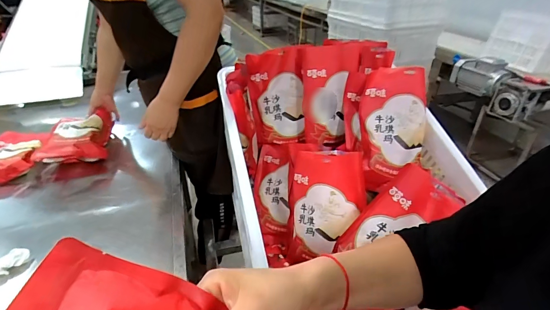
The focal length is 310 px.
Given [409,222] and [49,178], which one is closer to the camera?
[409,222]

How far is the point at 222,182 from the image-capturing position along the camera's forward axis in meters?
0.954

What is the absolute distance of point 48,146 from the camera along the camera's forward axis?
2.951ft

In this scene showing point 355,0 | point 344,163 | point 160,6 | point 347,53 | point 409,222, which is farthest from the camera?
point 355,0

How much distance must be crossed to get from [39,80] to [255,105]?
1222mm

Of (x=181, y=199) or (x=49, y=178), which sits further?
(x=49, y=178)

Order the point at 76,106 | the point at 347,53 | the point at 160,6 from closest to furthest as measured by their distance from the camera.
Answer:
1. the point at 160,6
2. the point at 347,53
3. the point at 76,106

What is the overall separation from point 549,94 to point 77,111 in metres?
2.337

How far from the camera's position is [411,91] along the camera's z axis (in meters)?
0.703

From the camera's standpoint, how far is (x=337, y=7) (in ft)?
8.209

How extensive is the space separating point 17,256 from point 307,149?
0.660 meters

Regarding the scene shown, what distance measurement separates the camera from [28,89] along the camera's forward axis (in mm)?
1383

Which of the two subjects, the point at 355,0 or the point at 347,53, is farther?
the point at 355,0

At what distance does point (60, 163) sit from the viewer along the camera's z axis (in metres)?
0.972

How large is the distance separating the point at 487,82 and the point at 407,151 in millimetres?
1415

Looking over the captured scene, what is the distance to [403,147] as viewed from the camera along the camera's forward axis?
700mm

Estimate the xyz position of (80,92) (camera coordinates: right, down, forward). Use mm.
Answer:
(-877, -280, 1404)

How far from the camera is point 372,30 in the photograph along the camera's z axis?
2.077m

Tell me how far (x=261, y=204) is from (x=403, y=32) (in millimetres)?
1797

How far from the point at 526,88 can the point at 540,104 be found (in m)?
0.191

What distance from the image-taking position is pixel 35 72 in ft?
4.683

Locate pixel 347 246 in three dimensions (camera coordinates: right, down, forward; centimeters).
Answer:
(13.9, 17.7, 60.2)

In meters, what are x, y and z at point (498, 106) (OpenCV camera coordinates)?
(1.182, -0.257, 1.646)
